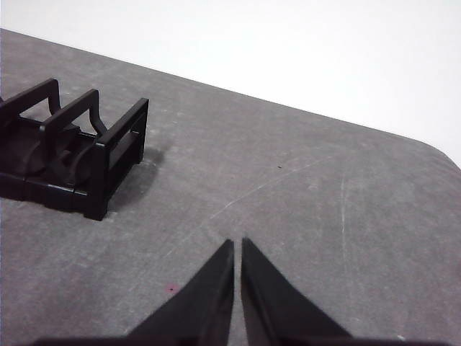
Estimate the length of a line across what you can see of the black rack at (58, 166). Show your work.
Real span ~ 10.5 cm
Opposite edges: (54, 207), (77, 98)
Span in the image = sqrt((77 - 54)**2 + (207 - 98)**2) = 111 px
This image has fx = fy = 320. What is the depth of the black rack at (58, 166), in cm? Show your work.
Distance from the camera = focal length * real span / span in the image = 320 * 10.5 / 111 = 30.3 cm
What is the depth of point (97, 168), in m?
0.268
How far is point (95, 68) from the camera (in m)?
0.618
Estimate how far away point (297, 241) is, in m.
0.338
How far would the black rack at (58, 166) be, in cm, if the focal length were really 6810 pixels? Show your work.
Distance from the camera = focal length * real span / span in the image = 6810 * 10.5 / 111 = 644.2 cm
